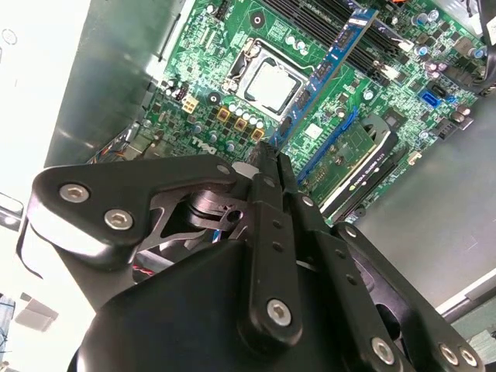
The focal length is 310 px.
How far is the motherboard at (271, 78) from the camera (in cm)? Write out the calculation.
Physical span ≈ 25.6 cm
Opposite edges: (172, 48), (451, 134)
Span in the image = √((451 - 172)² + (134 - 48)²) = 292 px
Depth = focal length · physical span / span in the image = 310 · 25.6 / 292 = 27.2 cm
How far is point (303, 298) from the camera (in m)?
0.082
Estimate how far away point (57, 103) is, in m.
0.144
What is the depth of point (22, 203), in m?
0.175
